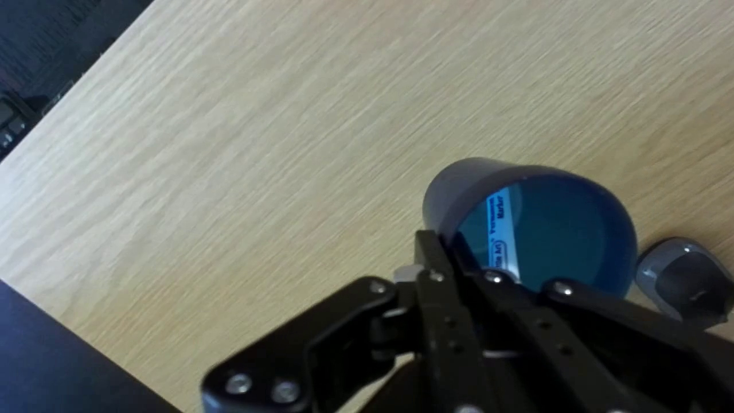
In this photo, of the marker at <502, 233> and the mouse at <682, 277>, the more distant one is the mouse.
In this image, the depth of the spot at pixel <112, 201> is roughly 31.2 cm.
Of the spot at pixel <581, 35> and the spot at pixel <241, 271>, the one nearer the lens is the spot at pixel <581, 35>.
